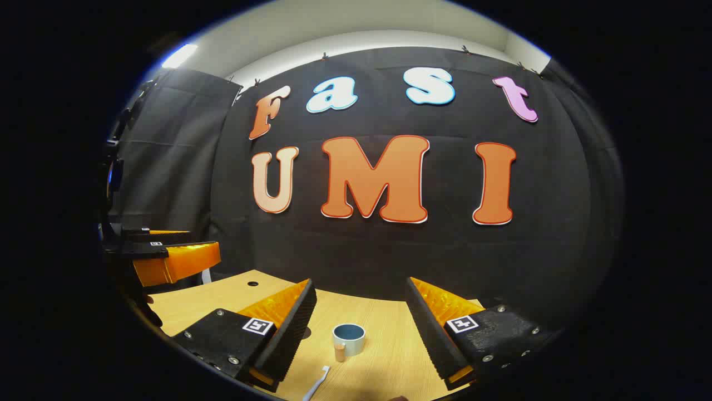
- Find the depth of the spot at (430, 114). (Unit: millimeters)
= 509
- Please report the distance between the lens and the spot at (251, 106). (Unit: millimeters)
= 764
- The spot at (273, 257) is less than 2000mm from camera, true?
= yes
- How far back from the lens is the spot at (337, 141) (millimeters)?
= 609
- Estimate the real-world distance between the spot at (273, 257) and the spot at (337, 141). (Unit: millimeters)
= 638
- Let me know the depth of the spot at (249, 143). (Unit: millimeters)
= 776
- Can you tell how far the spot at (455, 134) is from the camera (millimeters)?
= 484
- does the spot at (262, 123) sit further than 600mm away from the lens
= yes
